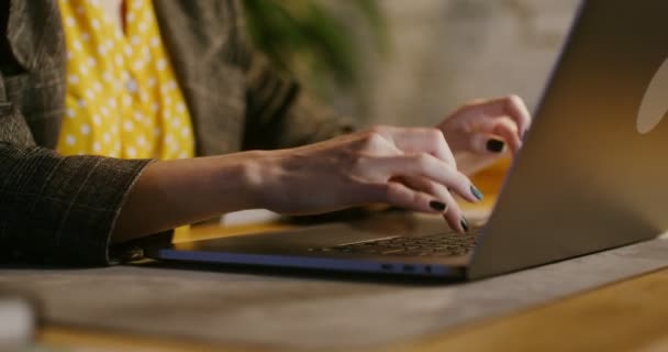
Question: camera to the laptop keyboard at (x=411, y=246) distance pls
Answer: 105.8 cm

